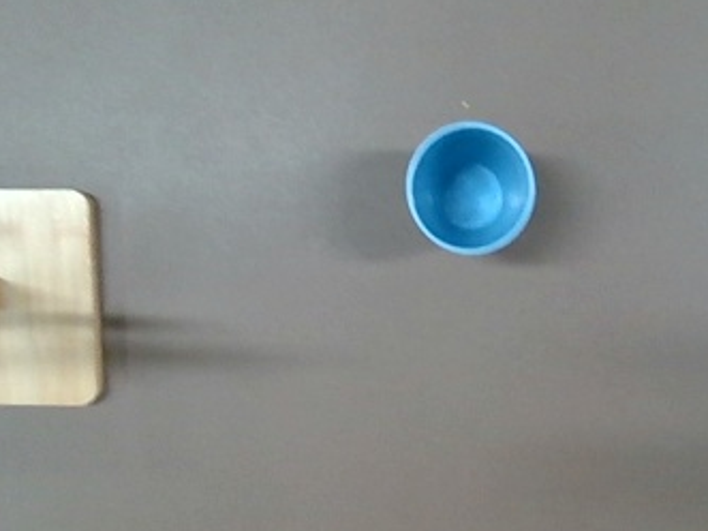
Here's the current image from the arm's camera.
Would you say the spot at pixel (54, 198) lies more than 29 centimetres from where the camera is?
yes

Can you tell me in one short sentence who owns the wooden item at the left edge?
I can't tell who owns it from a photo.

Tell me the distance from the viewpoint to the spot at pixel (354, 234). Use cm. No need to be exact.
63 centimetres

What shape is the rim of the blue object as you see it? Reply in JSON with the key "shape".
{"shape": "circle"}

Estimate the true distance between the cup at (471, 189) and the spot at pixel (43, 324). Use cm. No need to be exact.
34 centimetres

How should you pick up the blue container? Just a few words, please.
Grip it gently by its sides.

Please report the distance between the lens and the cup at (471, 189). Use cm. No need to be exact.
61 centimetres

